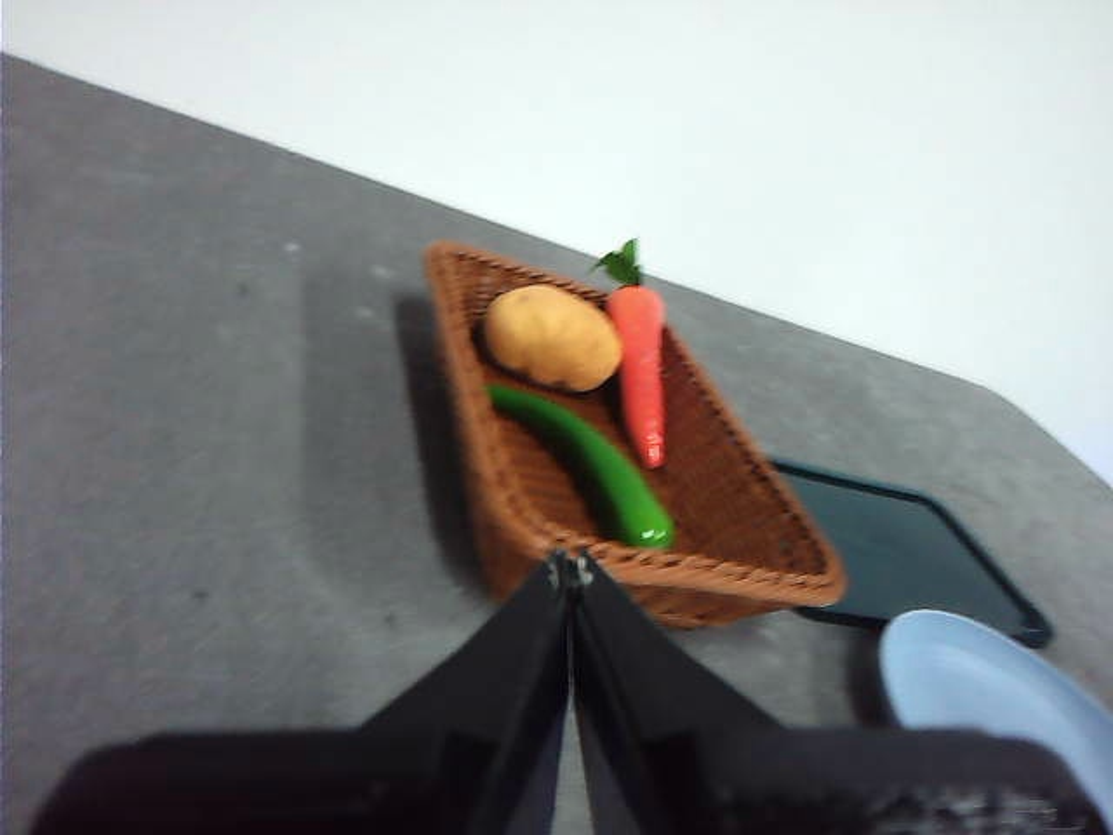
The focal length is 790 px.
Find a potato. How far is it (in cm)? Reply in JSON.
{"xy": [546, 334], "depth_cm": 48.8}
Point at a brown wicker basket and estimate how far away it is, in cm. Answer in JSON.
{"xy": [748, 573], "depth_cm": 35.3}
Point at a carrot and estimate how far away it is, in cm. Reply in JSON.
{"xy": [635, 308], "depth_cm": 54.1}
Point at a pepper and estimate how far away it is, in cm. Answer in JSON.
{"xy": [632, 517], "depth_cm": 39.4}
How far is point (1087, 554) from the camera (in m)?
0.775
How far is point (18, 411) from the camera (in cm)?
32.6
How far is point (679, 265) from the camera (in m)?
0.901
